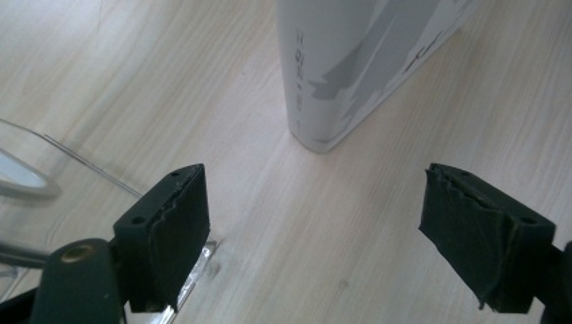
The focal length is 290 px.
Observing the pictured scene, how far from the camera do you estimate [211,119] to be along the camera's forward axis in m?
0.210

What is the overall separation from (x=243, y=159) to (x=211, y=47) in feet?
0.305

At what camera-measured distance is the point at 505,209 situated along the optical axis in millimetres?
65

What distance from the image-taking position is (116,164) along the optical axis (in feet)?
0.674

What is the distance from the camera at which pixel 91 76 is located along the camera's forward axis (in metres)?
0.221

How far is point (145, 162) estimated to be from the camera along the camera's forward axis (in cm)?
20.5

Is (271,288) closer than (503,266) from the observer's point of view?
No

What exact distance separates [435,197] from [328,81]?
2.12 inches

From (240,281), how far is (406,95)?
0.171 metres

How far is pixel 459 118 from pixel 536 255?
0.553 ft

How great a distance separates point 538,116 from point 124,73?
0.995 feet

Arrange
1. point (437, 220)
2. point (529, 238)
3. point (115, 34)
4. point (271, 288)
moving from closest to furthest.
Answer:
point (529, 238) < point (437, 220) < point (271, 288) < point (115, 34)

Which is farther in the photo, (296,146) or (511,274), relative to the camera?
(296,146)

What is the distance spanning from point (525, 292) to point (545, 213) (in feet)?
0.567

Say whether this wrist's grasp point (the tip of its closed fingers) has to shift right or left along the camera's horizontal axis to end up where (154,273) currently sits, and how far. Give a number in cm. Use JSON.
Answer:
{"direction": "left", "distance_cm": 3.9}

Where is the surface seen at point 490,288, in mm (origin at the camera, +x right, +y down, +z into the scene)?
(47, 29, 67)

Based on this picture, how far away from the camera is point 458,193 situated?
0.076m

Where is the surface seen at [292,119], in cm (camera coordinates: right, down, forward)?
(0.4, -2.6, 17.8)

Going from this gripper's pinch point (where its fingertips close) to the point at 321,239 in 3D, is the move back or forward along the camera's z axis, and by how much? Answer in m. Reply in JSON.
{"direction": "forward", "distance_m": 0.076}

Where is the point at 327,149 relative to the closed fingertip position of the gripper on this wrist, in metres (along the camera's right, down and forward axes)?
(0.017, -0.016, 0.081)

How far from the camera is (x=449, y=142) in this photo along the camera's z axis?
0.663 ft

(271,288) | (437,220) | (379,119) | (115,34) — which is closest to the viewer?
(437,220)

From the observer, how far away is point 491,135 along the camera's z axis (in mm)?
202

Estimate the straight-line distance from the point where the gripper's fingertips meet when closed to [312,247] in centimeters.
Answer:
8.9

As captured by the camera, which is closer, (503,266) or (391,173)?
(503,266)

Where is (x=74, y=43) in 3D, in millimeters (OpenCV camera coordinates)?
(-166, -93, 228)

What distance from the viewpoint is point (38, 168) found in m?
0.206
